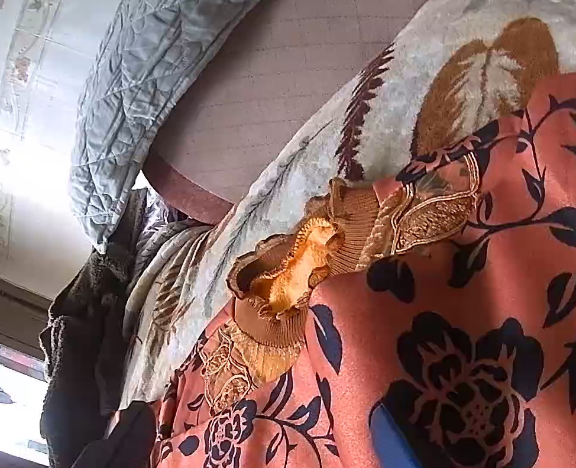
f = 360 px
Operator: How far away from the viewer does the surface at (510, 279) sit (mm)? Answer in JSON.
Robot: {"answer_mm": 124}
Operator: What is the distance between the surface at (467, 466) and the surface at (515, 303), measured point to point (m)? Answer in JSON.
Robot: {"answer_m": 0.062}
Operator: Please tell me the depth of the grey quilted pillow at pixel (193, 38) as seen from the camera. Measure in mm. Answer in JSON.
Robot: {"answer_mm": 354}
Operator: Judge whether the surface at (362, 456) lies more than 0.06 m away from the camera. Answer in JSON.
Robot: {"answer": true}
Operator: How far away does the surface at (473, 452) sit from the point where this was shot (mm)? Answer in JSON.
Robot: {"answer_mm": 99}
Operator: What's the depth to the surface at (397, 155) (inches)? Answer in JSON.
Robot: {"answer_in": 9.6}
